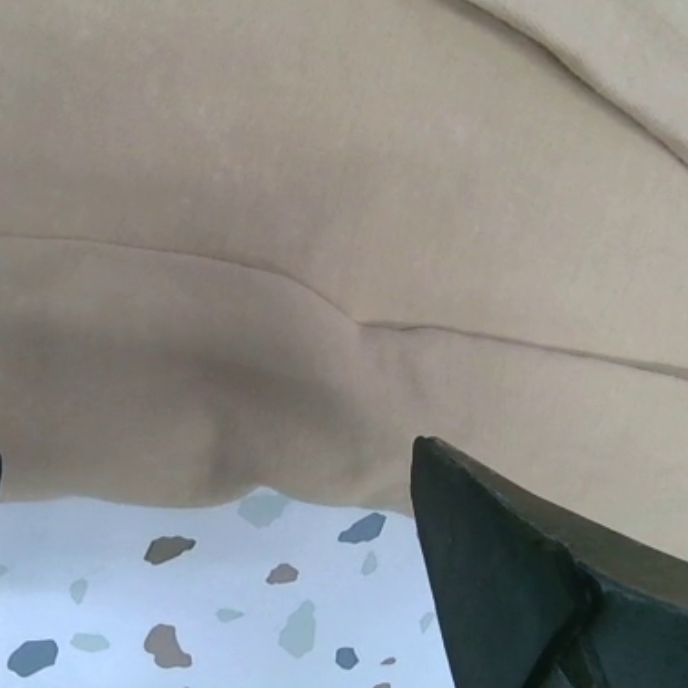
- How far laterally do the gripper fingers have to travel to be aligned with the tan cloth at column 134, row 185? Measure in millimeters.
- Something like 19 millimeters to the left.
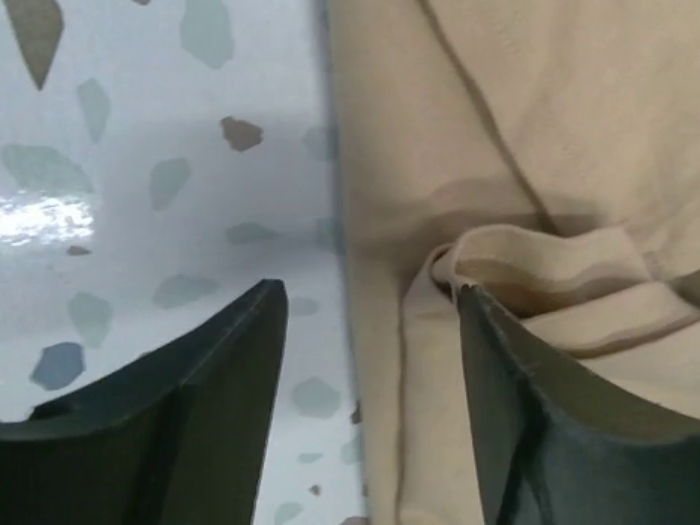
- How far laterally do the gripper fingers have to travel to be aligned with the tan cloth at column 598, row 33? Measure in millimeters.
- Something like 66 millimeters to the right.
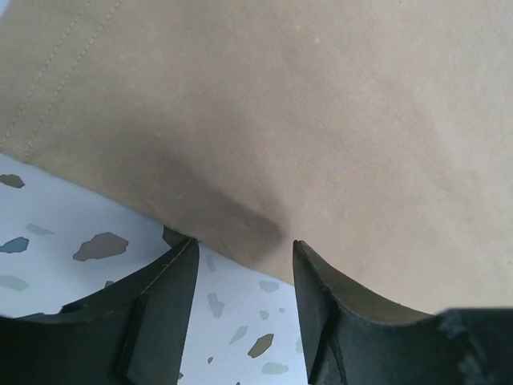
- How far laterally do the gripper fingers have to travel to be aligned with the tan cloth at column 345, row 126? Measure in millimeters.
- Something like 49 millimeters to the right.
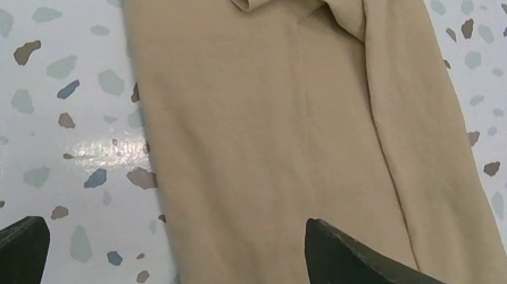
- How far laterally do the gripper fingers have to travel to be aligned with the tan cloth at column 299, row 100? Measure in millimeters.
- Something like 79 millimeters to the right.
